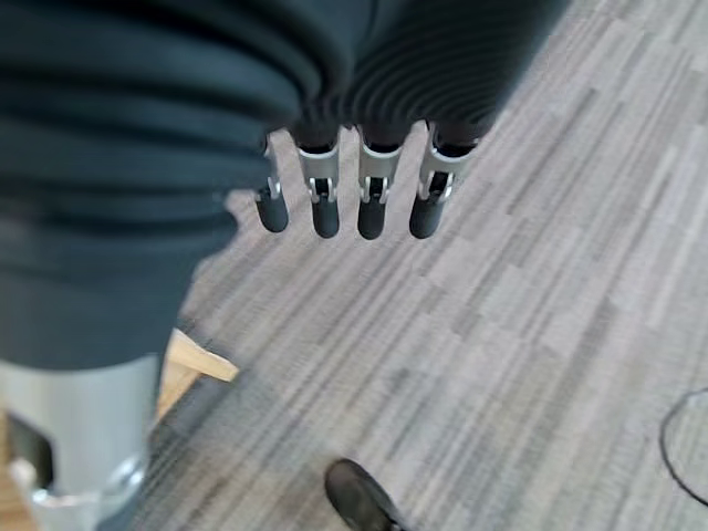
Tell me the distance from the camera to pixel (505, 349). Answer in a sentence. It's 0.677 m away.
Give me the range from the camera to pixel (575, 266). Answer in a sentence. It's about 0.743 m away.
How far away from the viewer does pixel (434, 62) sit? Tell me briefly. About 0.077 m from the camera.
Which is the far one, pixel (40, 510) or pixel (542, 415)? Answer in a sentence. I'd go with pixel (542, 415).
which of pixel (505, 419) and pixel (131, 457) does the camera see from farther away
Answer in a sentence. Pixel (505, 419) is further away.
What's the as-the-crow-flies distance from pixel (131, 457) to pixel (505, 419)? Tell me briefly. Around 0.695 m, point to point.
